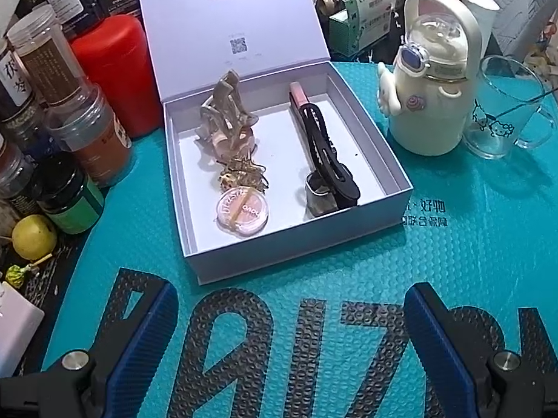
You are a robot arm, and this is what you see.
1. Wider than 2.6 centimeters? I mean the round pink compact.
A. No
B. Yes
B
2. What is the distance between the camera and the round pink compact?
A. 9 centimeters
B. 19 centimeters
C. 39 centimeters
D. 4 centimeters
C
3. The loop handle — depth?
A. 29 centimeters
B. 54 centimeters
A
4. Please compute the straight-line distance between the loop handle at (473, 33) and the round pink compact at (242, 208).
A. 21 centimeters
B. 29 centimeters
B
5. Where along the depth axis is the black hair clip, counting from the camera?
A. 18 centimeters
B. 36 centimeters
B
